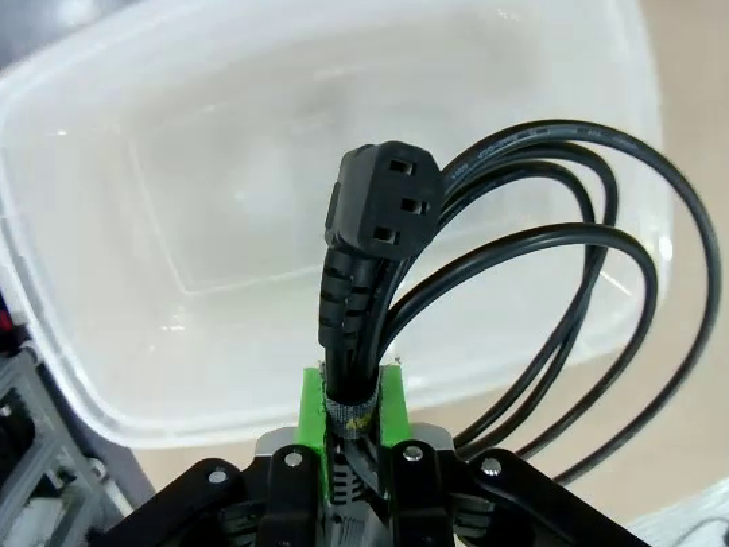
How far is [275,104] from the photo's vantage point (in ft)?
0.926

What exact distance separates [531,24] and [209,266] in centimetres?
25.9

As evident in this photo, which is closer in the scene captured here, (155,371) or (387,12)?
(387,12)

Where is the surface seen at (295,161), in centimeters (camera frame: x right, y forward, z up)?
(-4.3, 29.7, 7.0)

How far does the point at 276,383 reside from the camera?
0.279m

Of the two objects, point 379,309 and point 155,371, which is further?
point 155,371

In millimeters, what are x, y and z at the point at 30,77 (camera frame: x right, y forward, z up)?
(-156, 177, 91)

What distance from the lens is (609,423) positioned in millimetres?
405

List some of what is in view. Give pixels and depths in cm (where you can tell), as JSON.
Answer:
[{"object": "cable", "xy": [377, 201]}, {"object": "bin", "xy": [236, 162], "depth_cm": 29.5}]

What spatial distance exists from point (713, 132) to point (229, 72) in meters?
0.364

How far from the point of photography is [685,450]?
432mm

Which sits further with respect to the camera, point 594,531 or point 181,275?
point 181,275

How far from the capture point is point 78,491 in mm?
1278

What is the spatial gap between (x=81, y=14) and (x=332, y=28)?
3.857ft

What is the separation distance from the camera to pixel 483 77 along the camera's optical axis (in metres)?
0.282

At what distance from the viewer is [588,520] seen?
0.082 meters

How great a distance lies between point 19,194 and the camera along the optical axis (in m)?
0.210

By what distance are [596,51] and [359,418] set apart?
208mm
